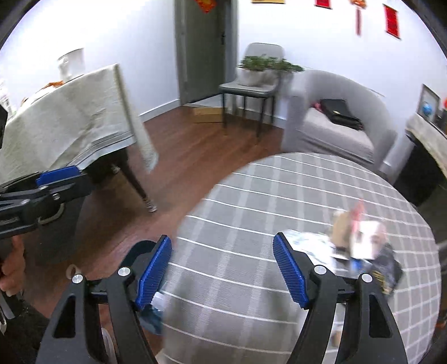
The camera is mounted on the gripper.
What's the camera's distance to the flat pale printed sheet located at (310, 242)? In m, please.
Roughly 0.143 m.
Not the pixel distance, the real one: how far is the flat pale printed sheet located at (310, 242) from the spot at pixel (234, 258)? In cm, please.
Roughly 8.1 cm.
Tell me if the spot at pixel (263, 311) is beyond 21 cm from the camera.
No.
